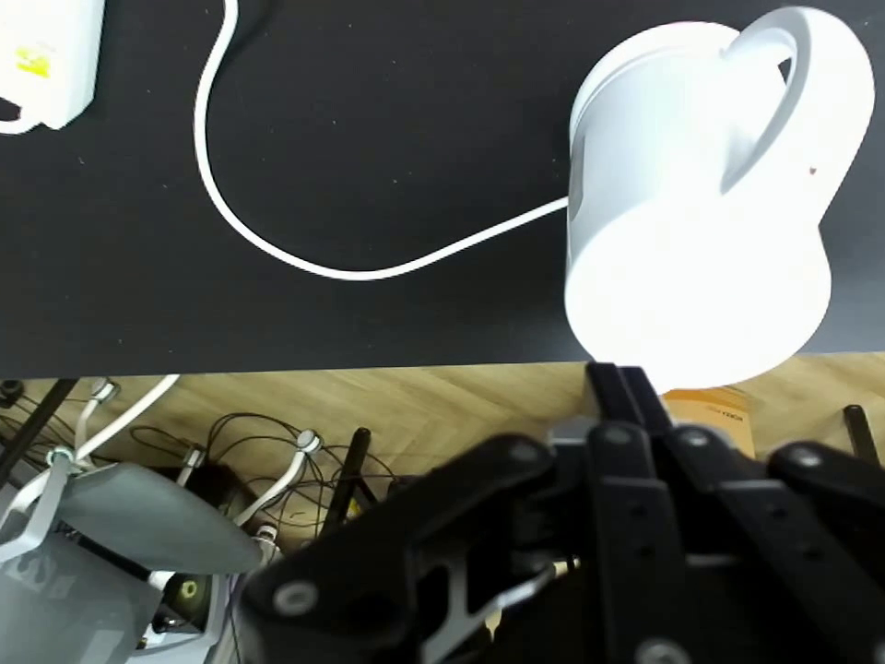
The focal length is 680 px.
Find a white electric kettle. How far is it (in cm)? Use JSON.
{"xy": [701, 217], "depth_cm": 29.1}
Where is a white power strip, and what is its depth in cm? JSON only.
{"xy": [46, 59], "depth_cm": 44.1}
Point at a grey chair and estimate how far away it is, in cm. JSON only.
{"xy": [88, 573], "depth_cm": 197.2}
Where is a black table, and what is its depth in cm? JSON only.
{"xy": [364, 166], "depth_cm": 51.1}
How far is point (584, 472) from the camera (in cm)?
12.1
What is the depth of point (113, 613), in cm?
196.9
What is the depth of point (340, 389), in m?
2.037
